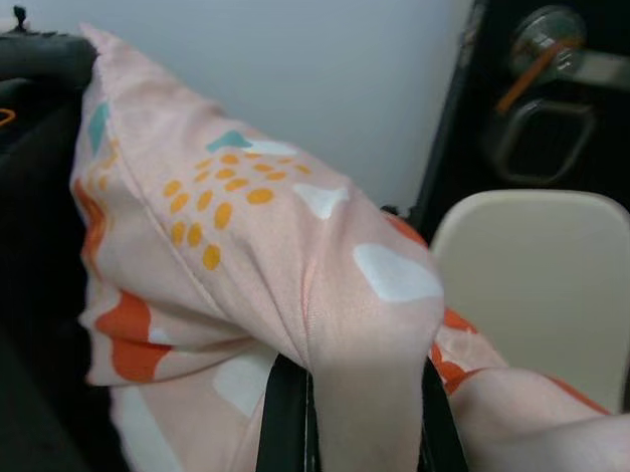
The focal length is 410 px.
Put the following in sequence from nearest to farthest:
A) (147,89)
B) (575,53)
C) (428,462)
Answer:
(428,462), (147,89), (575,53)

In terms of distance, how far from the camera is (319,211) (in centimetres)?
8.6

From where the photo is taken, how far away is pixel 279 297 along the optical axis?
74 mm

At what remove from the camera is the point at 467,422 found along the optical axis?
0.087 metres

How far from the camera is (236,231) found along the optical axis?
0.092 m

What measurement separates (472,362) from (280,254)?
0.079 m

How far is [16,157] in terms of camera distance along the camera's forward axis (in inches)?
8.55

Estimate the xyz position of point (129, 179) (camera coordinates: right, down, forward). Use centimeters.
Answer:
(-7.2, -2.2, 15.9)

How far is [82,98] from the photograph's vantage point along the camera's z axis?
0.283 metres

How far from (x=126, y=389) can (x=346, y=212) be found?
13.5 cm

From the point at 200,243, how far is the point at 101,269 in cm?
8.3

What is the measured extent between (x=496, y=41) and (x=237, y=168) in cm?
37.5

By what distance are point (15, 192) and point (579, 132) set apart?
45.4 centimetres

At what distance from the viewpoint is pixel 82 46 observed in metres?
0.289

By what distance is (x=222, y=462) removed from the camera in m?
0.115

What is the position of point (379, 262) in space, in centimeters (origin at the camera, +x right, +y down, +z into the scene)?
(1.2, 0.5, 7.3)

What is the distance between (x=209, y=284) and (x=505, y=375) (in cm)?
7.2

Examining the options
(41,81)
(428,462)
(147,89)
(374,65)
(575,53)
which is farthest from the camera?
(374,65)

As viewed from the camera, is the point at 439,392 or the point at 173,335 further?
the point at 173,335

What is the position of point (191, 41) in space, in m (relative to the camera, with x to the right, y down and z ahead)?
(-0.136, -0.215, 0.452)

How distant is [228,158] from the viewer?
0.441 ft

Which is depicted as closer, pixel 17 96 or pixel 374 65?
pixel 17 96

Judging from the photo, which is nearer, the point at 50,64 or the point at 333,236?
the point at 333,236
